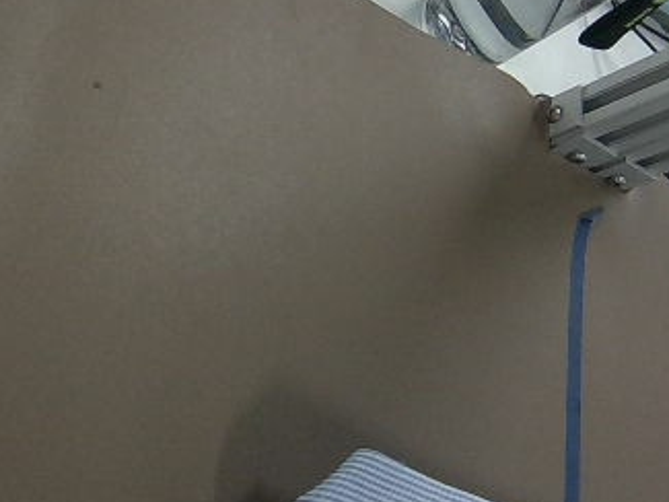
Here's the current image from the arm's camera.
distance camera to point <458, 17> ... 652mm
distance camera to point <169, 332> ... 361mm
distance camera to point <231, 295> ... 384mm
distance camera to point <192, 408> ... 360mm
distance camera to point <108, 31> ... 377mm
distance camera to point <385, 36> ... 479mm
